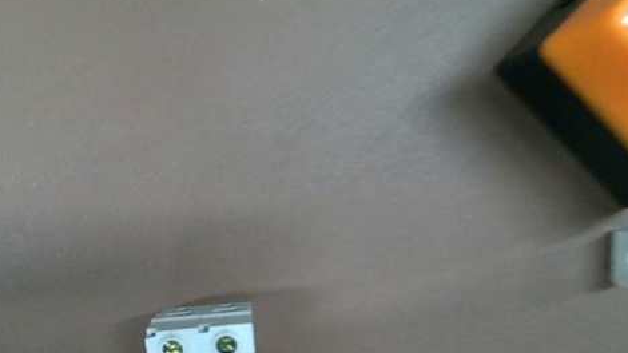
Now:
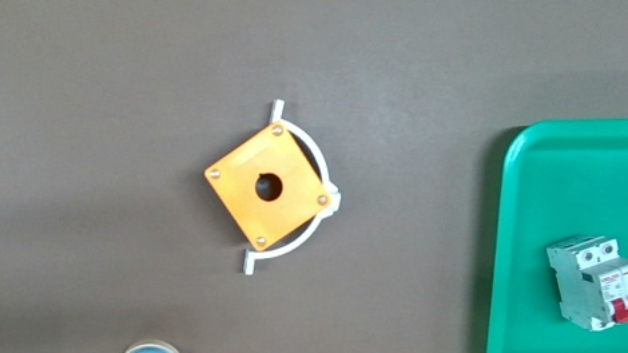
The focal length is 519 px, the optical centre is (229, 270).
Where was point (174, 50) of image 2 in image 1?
out of view
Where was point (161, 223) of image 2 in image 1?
[401, 220]
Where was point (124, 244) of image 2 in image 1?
[325, 282]
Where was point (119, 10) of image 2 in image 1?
out of view
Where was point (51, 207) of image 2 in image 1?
[149, 236]
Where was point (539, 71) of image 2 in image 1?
out of view
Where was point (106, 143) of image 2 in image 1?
[247, 62]
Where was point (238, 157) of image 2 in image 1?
out of view
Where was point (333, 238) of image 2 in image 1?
out of view
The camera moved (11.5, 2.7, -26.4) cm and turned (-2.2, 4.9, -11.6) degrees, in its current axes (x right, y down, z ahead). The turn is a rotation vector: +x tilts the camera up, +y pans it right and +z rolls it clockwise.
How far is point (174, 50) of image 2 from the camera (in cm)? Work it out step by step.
Match in image 1: out of view, so can't triangulate
Depth ≈ 44.1 cm
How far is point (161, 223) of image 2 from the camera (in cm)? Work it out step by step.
Match in image 1: (401, 220)
Lens distortion: small
Without the rotation = (401, 220) rotated by (2.2, -4.9, 11.6) degrees = (362, 232)
Parallax in x = 362 - 161 = 201 px
Pixels from centre = 362 - 229 = 133 px
Depth = (focal length · move right - pixels from centre · move ahead) / parallax = (519 · 11.5 - 133 · (-26.4)) / 201 = (5968.5 - (-3511.2)) / 201 = 9479.7 / 201 = 47.2 cm
